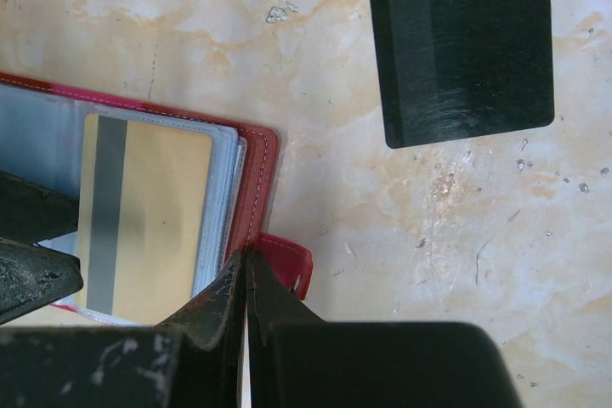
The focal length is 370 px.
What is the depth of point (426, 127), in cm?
13.0
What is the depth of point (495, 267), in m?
0.134
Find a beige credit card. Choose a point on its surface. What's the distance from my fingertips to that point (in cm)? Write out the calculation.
Where the fingertips would meet: pixel (248, 257), depth ≈ 14.9 cm
Beige credit card: pixel (146, 159), depth ≈ 14.6 cm
Forward = object depth - fingertip depth = 14.6 - 14.9 = -0.3 cm
Right of the fingertips ≈ -4.1 cm
Down from the fingertips ≈ -3.9 cm
Total distance = √(forward² + right² + down²) = √((-0.3)² + (-4.1)² + (-3.9)²) = 5.7 cm
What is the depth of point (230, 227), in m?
0.147
